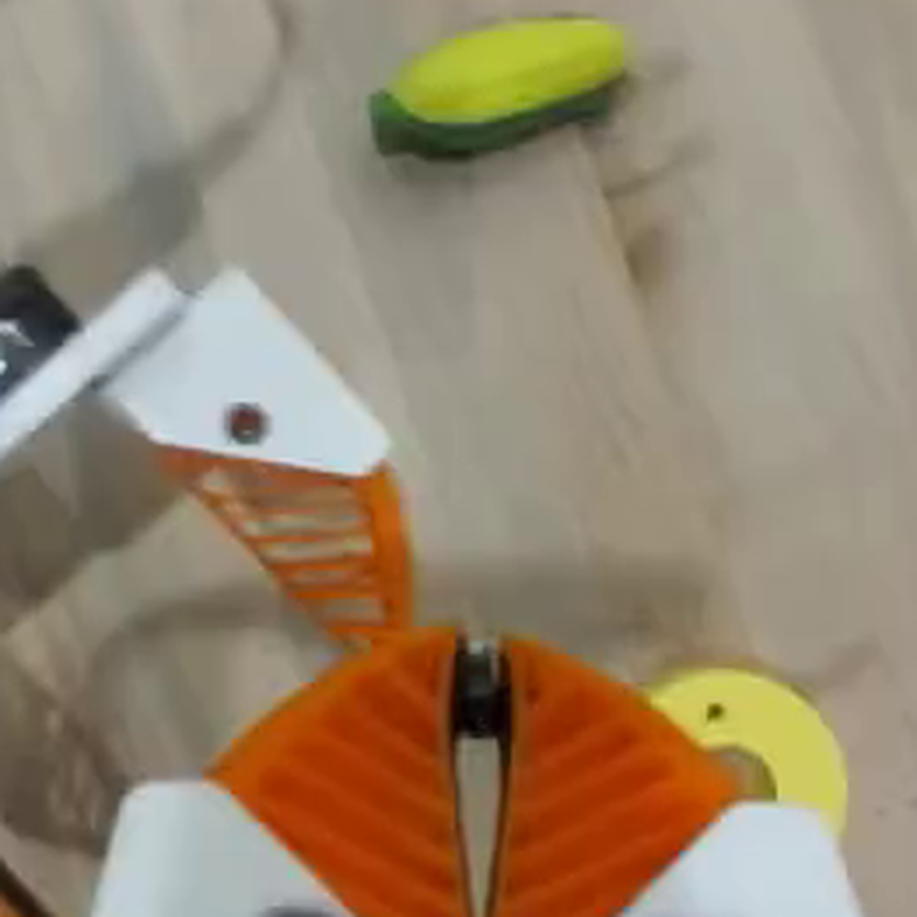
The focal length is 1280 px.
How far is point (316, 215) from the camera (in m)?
0.449
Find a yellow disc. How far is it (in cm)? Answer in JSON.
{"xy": [733, 705], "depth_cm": 45.4}
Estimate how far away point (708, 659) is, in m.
0.468
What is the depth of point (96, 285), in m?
0.445
